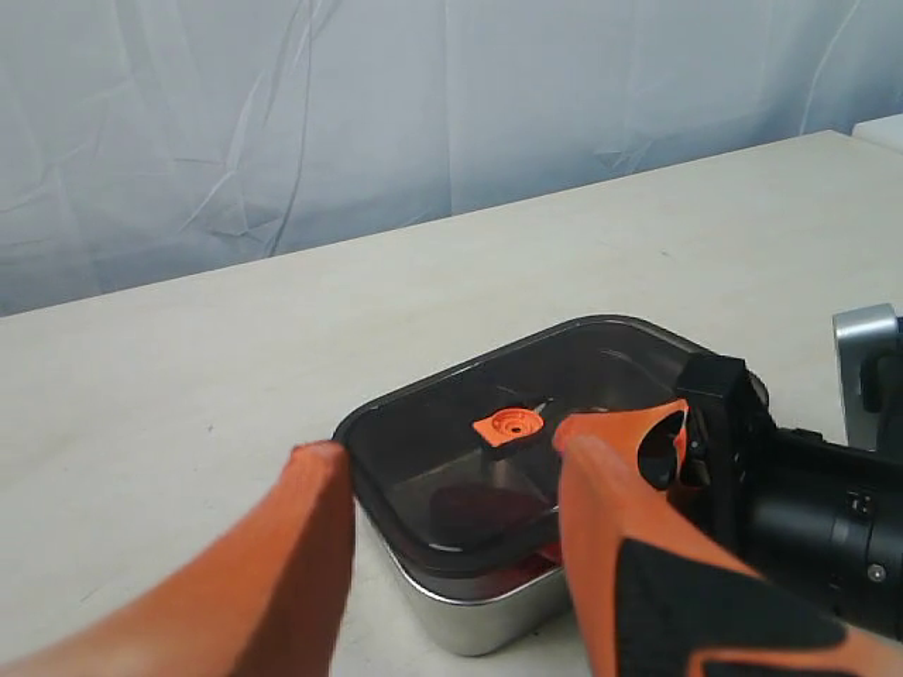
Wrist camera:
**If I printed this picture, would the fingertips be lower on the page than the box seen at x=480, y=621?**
no

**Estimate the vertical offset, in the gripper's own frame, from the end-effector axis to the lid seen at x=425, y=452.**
down 15.7 cm

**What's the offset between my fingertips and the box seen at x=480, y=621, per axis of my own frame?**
right 1.3 cm, down 18.3 cm, forward 15.6 cm

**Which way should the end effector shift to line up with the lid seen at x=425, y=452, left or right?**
left

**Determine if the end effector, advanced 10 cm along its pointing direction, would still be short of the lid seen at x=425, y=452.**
yes

